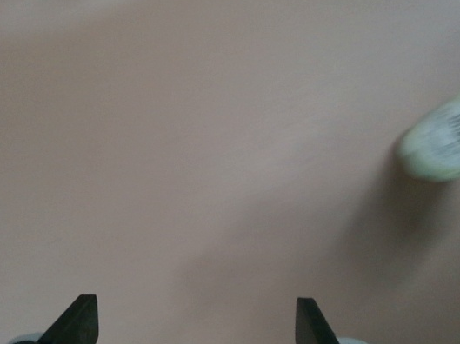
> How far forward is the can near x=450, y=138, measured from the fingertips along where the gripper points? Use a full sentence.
Counting only the direction the gripper points, the can near x=450, y=138 is ahead of the jaw tips by 14.2 centimeters.
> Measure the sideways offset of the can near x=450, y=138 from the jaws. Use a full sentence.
For the fingers to line up with the can near x=450, y=138, the hand should shift 21.7 centimeters right.
